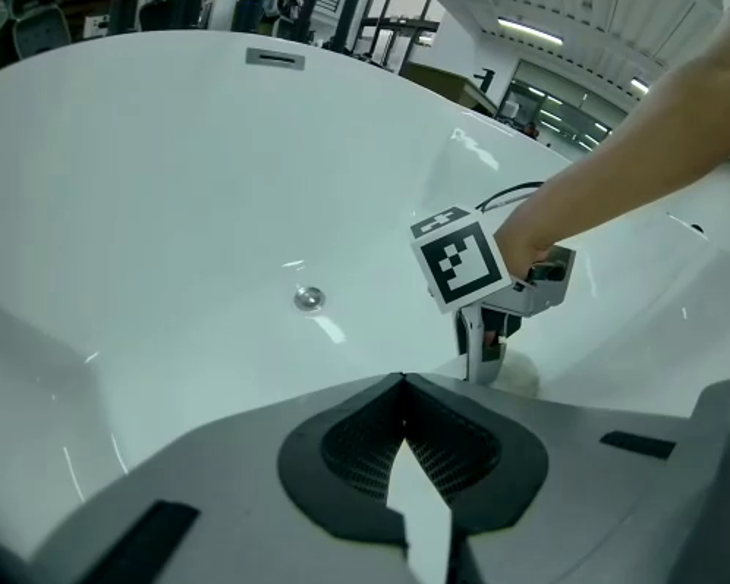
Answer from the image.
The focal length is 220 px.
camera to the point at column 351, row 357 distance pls 44.9 centimetres
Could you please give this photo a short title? Gripper view inside a white bathtub
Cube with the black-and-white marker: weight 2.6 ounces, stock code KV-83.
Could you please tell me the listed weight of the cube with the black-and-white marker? 2.6 ounces
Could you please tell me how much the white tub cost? I can't tell the tub's price from a photo.
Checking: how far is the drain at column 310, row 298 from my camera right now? 50.5 centimetres
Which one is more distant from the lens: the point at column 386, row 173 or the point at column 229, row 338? the point at column 386, row 173
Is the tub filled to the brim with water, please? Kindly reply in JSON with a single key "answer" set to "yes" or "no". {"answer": "no"}
